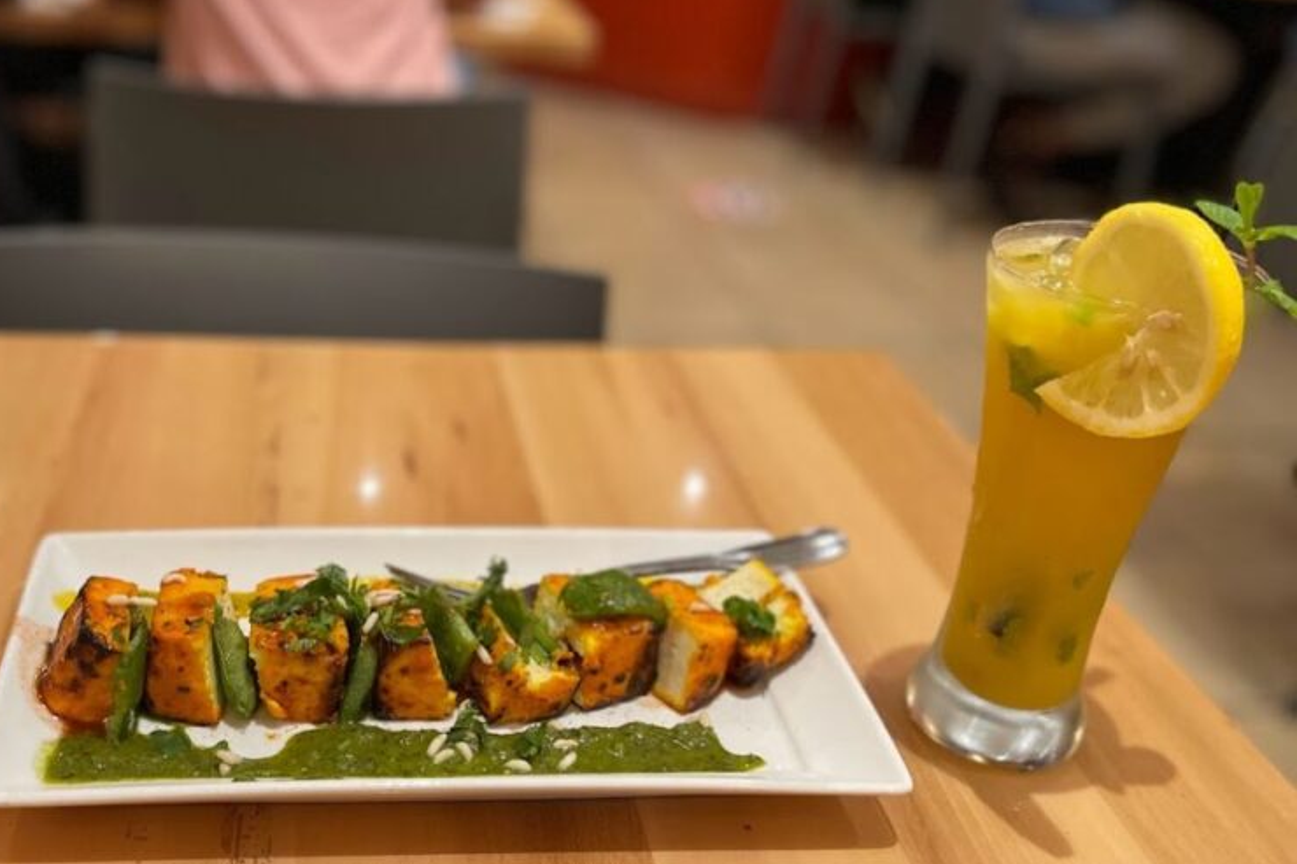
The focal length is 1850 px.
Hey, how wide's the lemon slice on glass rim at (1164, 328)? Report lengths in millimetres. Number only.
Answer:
67
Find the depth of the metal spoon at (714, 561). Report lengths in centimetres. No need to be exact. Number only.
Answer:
68
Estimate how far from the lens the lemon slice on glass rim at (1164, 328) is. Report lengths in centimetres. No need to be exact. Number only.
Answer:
53
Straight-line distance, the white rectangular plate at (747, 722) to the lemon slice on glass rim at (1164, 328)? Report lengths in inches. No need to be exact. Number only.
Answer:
7
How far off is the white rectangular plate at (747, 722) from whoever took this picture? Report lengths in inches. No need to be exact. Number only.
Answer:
24
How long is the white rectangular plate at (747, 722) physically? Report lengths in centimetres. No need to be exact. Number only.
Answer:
29
